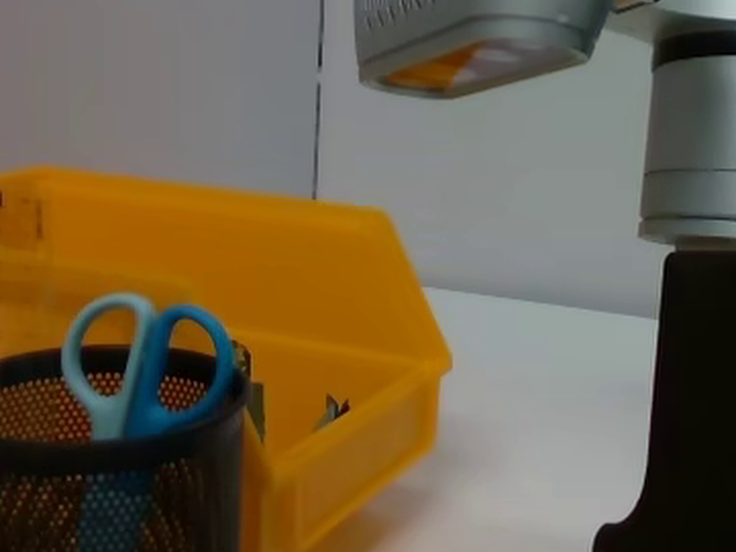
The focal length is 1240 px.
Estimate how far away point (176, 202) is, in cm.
54.6
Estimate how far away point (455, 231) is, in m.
0.87
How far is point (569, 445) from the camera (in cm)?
59.0
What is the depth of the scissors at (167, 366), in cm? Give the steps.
Physical size ~ 5.0 cm
Opposite edges: (62, 366), (233, 366)
Size in pixels = 233 - 62 = 171 px
Distance = focal length * physical size / size in pixels = 1240 * 5.0 / 171 = 36.3 cm
